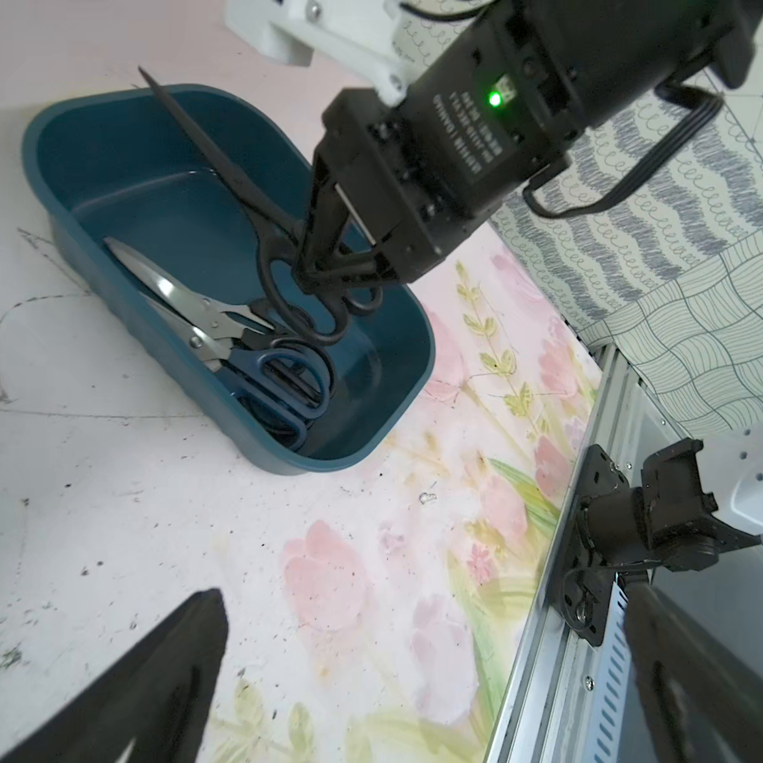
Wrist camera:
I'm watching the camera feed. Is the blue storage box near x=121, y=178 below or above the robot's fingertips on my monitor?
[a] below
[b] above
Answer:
b
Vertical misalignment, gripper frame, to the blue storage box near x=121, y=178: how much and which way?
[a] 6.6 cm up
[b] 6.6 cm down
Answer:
a
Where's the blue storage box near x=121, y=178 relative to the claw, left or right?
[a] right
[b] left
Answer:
b
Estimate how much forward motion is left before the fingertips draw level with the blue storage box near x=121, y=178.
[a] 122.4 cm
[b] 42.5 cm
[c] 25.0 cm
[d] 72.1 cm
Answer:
c
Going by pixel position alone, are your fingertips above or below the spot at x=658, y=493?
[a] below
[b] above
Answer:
a
